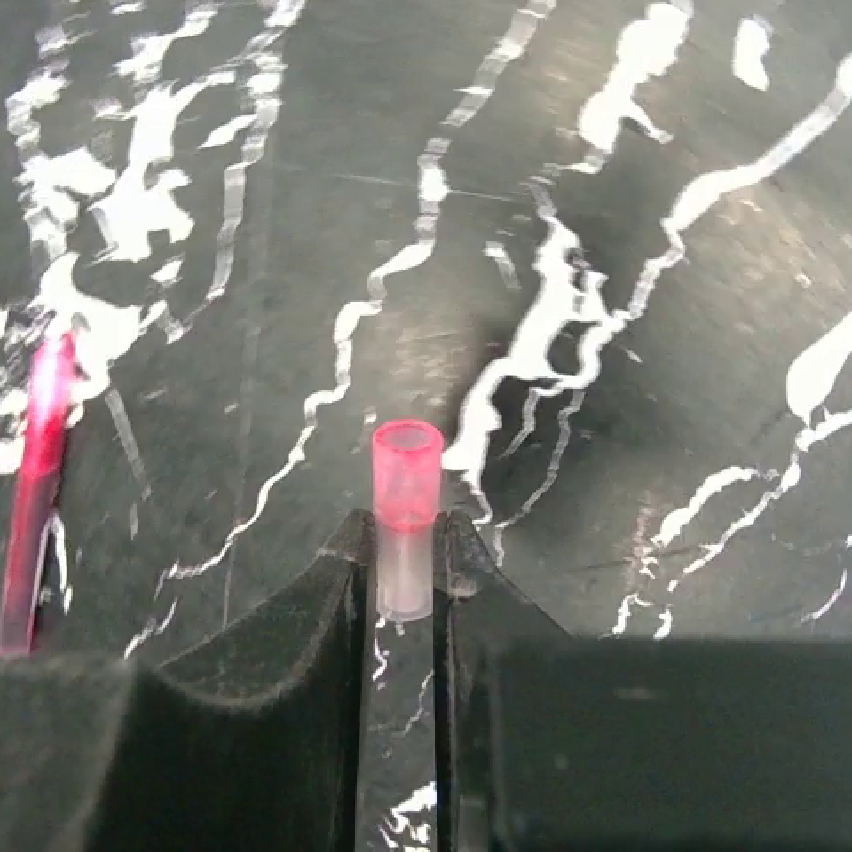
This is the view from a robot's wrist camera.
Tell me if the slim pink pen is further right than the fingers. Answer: no
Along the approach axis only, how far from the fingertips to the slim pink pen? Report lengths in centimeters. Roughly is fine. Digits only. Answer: 6
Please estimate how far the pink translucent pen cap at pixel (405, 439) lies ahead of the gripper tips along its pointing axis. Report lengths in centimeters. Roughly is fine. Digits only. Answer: 1
